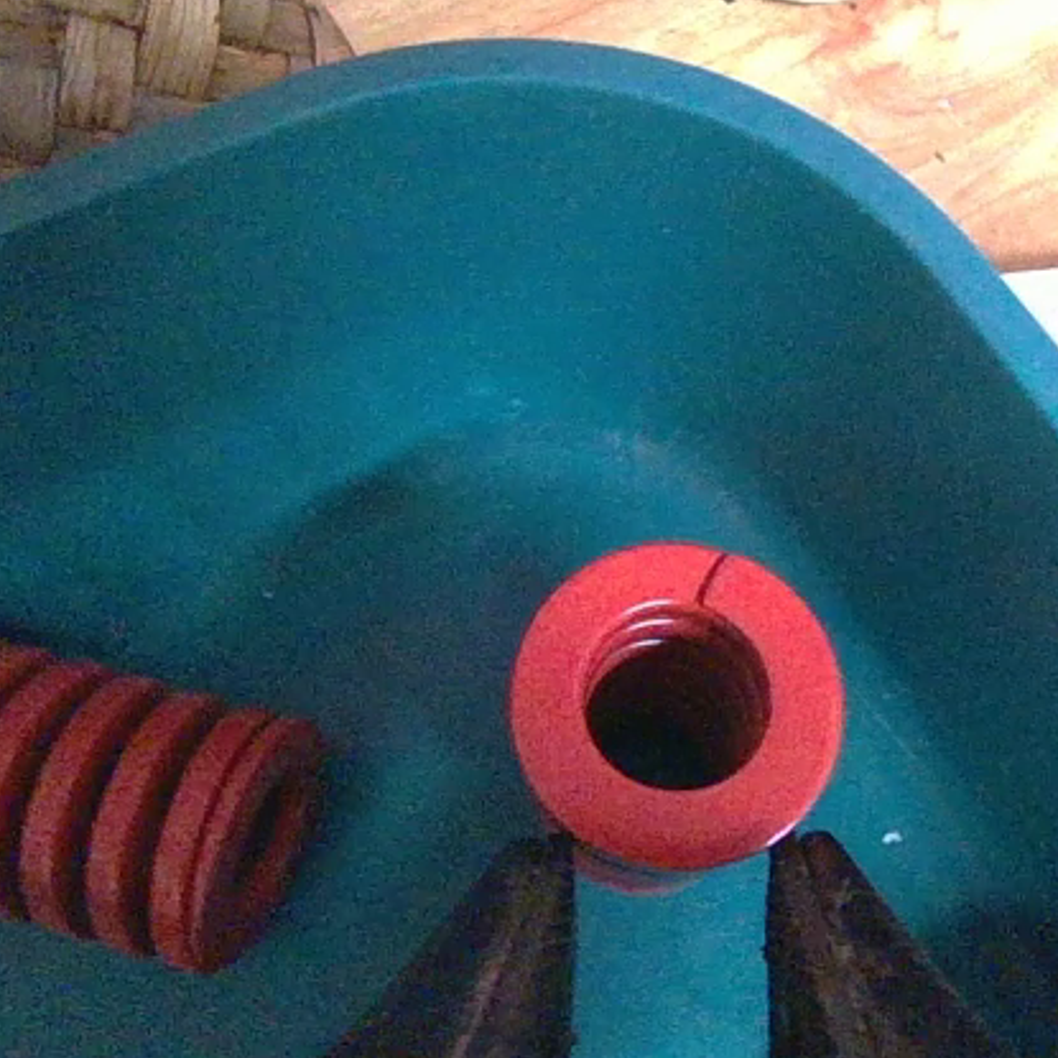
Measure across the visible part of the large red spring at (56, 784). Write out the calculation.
Physical span: about 2.8 cm
Edge pixels: (19, 919), (90, 664)
Span in pixels = sqrt((90 - 19)^2 + (919 - 664)^2) = 265 px
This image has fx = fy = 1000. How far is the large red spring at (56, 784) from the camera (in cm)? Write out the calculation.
Distance from the camera = focal length * physical span / span in pixels = 1000 * 2.8 / 265 = 10.6 cm
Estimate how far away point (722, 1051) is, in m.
0.124
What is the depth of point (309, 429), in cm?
12.6
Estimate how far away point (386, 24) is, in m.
0.180
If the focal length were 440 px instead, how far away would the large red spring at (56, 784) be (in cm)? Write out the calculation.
Distance from the camera = focal length * physical span / span in pixels = 440 * 2.8 / 265 = 4.6 cm
